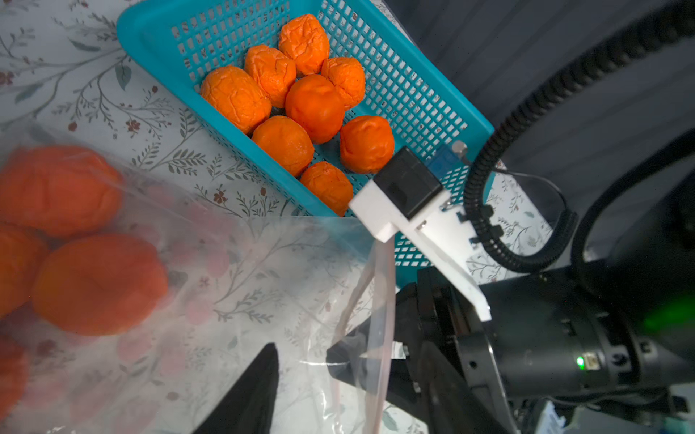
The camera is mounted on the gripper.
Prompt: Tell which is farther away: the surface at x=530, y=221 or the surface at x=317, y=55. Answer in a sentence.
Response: The surface at x=530, y=221 is deeper.

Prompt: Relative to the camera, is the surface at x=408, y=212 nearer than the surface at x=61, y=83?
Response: yep

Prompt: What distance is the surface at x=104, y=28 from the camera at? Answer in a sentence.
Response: I'd estimate 28.2 cm.

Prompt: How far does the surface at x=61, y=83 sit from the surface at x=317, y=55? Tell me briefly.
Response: Around 27.4 cm.

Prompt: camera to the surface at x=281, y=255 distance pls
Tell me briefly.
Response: About 28.2 cm.

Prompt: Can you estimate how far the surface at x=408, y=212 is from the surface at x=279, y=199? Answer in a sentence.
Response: The distance is about 22.2 cm.

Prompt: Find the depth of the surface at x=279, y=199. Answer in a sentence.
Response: I'd say 30.2 cm.

